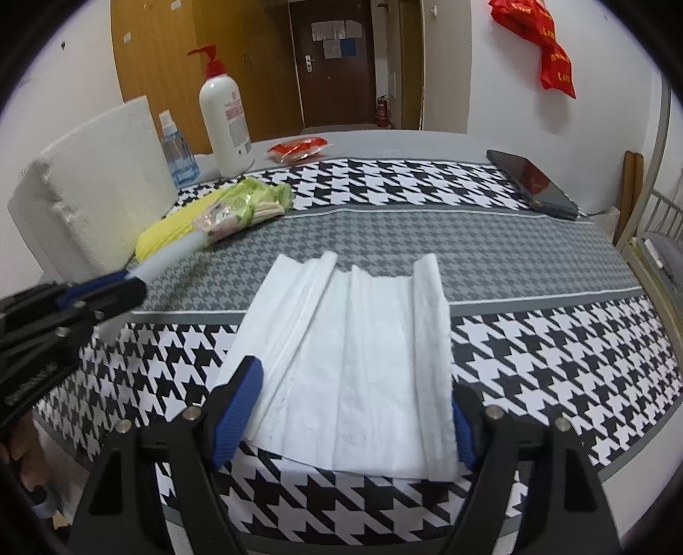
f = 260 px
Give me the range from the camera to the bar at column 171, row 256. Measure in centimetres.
15.0 centimetres.
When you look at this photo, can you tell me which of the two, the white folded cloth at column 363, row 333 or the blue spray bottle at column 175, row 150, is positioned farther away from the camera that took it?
The blue spray bottle.
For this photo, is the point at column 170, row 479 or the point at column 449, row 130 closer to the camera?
The point at column 170, row 479.
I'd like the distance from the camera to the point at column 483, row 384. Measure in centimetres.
11.3 centimetres.
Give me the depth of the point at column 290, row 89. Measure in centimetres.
240.2 centimetres.
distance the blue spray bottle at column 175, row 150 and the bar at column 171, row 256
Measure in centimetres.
27.4 centimetres.
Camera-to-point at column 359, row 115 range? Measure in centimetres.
307.4 centimetres.
